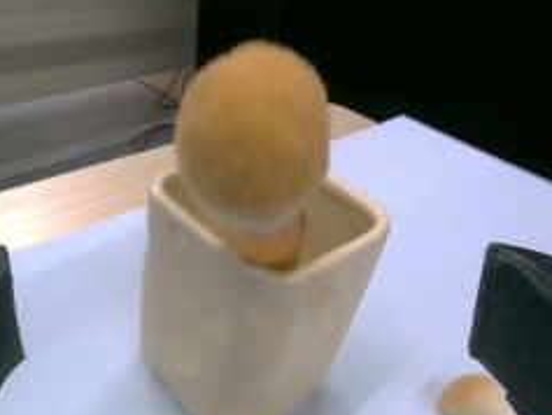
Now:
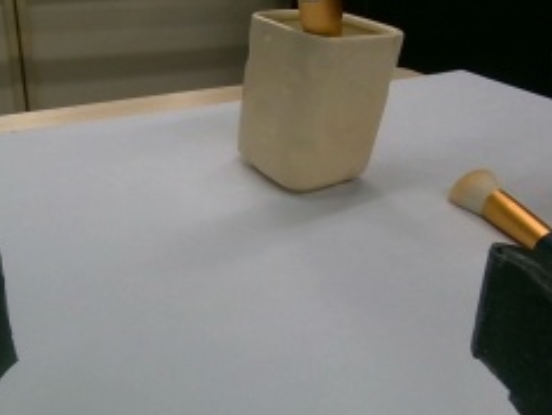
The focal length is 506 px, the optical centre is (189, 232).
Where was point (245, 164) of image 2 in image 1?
[152, 372]
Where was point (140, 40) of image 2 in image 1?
[27, 29]
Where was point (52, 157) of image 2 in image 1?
out of view
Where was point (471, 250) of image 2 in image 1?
out of view
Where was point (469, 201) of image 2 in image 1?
out of view
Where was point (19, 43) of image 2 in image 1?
out of view
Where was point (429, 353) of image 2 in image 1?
out of view
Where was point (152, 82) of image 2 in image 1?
[45, 76]
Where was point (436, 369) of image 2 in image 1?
out of view
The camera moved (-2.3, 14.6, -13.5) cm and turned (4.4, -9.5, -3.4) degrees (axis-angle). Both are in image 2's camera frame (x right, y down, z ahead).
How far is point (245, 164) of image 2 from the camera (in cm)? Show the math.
Same point in image 1: (152, 372)
Lens distortion: small
Without the rotation = (152, 372) rotated by (-4.4, 9.5, 3.4) degrees = (227, 415)
Shift in y = 415 - 164 = 251 px
Pixels from centre = 415 - 232 = 183 px
Depth = (focal length × move down - pixels from centre × move ahead) / shift = (506 × 14.6 - 183 × (-13.5)) / 251 = (7387.6 - (-2470.5)) / 251 = 9858.1 / 251 = 39.3 cm
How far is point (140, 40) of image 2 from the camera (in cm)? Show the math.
Same point in image 1: (27, 29)
Lens distortion: small
Without the rotation = (27, 29) rotated by (-4.4, 9.5, 3.4) degrees = (129, 73)
Shift in y = 73 - 40 = 33 px
Pixels from centre = 73 - 232 = -159 px
Depth = (focal length × move down - pixels from centre × move ahead) / shift = (506 × 14.6 - (-159) × (-13.5)) / 33 = (7387.6 - 2146.5) / 33 = 5241.1 / 33 = 158.8 cm
